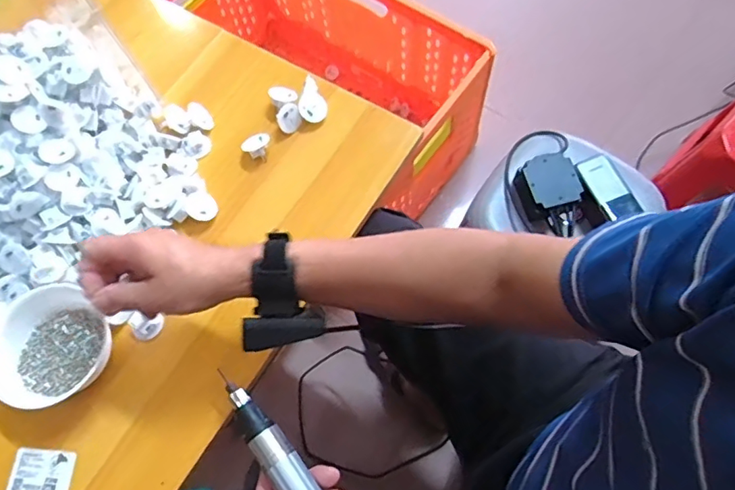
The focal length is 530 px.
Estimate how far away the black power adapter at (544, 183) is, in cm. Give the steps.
Opposite edges: (518, 197), (577, 171)
True size ≈ 9.8 cm
Size in the image = √((577 - 518)² + (197 - 171)²) = 64 px
Distance from the camera = focal length · true size / size in the image = 530 · 9.8 / 64 = 81.2 cm
